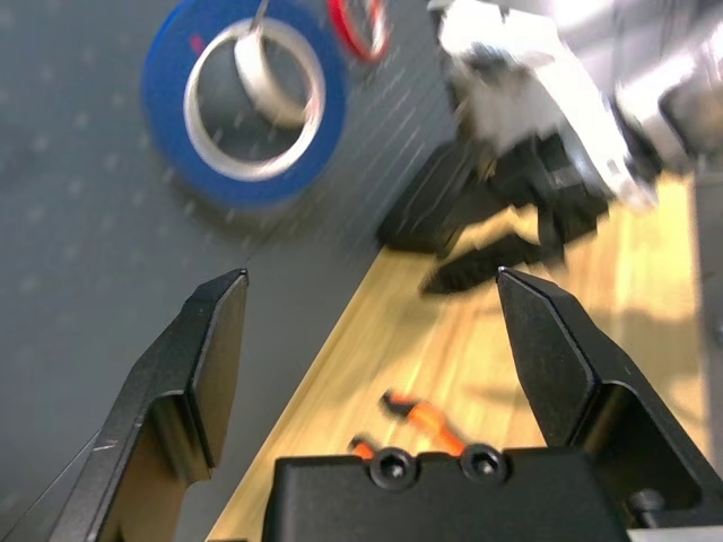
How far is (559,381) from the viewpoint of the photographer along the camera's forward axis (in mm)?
93

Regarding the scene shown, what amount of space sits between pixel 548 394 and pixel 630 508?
36 mm

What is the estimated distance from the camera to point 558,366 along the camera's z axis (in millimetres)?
94

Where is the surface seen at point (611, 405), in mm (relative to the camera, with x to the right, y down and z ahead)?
(47, 25, 81)

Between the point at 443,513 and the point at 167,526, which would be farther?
the point at 167,526

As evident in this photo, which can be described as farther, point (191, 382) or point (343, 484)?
point (191, 382)

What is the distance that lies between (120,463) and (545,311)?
0.09m

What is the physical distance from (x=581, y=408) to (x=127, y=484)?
0.08 m

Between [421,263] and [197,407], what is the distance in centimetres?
44.5

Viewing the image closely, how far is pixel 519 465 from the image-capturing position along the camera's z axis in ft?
0.20

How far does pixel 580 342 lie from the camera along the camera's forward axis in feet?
0.29

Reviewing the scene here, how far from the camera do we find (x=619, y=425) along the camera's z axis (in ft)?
0.27

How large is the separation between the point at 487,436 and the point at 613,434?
0.26m

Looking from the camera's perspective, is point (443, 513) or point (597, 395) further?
point (597, 395)

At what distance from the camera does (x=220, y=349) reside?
0.10m

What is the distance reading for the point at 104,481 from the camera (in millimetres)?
61

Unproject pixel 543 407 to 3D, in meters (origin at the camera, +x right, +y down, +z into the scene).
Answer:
(0.043, 0.031, 0.102)

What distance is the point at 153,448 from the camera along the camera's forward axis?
2.88 inches

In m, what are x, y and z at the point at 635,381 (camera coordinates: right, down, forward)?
(0.050, 0.020, 0.080)

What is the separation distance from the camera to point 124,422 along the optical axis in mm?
70
